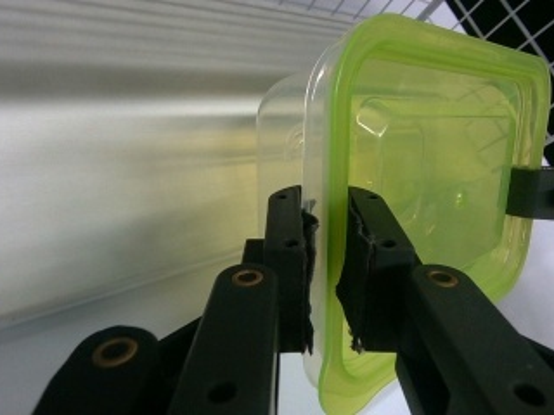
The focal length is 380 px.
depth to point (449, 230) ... 8.0 in
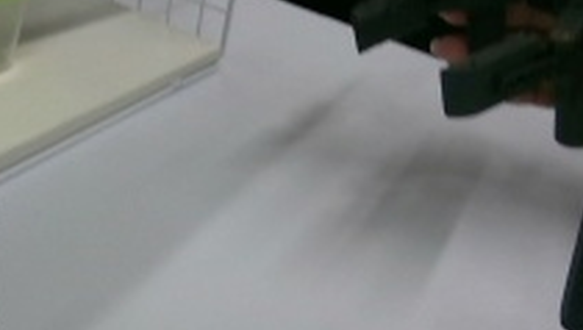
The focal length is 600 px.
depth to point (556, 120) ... 13.4 in
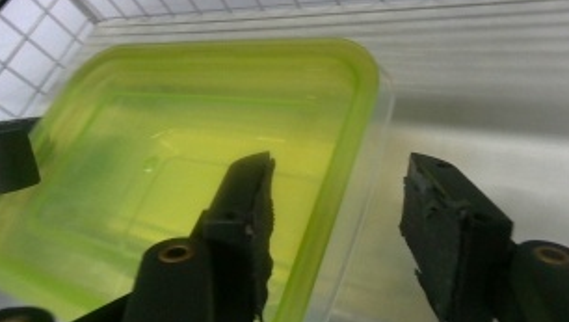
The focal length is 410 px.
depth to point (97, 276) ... 7.2 in
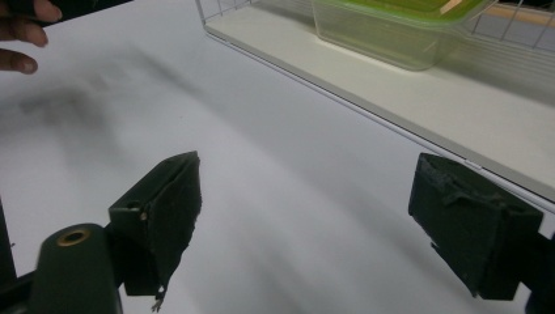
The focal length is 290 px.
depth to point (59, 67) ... 13.8 in
